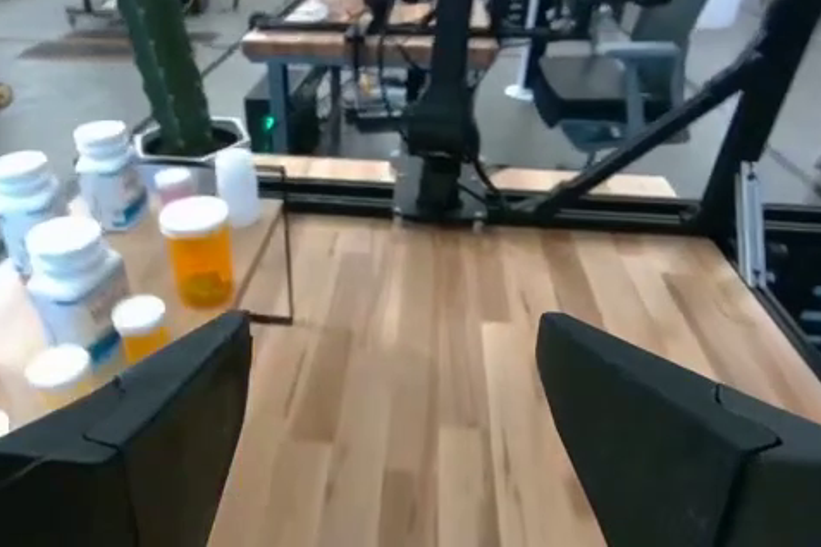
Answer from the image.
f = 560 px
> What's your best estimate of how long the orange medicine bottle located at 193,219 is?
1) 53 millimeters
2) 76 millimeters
2) 76 millimeters
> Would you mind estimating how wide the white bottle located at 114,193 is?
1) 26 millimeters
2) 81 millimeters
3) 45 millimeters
3) 45 millimeters
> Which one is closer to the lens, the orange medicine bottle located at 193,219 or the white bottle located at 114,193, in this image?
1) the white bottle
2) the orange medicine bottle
2) the orange medicine bottle
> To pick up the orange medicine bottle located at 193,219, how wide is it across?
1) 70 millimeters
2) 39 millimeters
2) 39 millimeters
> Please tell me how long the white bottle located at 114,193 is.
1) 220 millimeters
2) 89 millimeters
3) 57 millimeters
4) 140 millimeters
2) 89 millimeters
